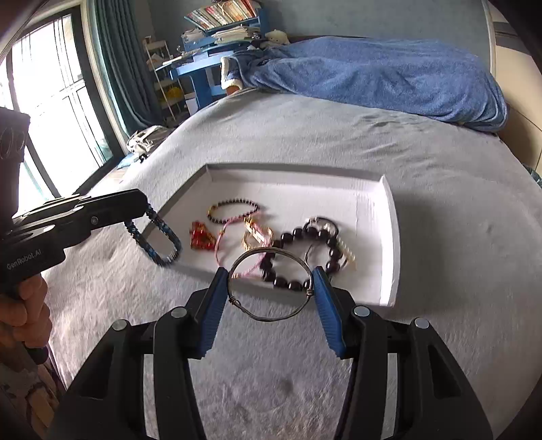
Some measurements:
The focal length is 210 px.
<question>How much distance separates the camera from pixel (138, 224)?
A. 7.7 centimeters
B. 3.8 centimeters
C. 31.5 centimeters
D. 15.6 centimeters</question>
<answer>C</answer>
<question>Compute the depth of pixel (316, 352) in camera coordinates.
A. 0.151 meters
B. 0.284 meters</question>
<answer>A</answer>
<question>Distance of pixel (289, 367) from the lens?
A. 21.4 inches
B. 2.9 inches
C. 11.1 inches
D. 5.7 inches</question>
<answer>D</answer>
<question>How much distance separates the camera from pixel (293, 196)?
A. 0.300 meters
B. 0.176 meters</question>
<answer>A</answer>
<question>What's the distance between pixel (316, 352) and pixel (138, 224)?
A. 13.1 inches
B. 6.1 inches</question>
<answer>A</answer>
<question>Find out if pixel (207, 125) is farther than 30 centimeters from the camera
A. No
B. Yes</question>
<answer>B</answer>
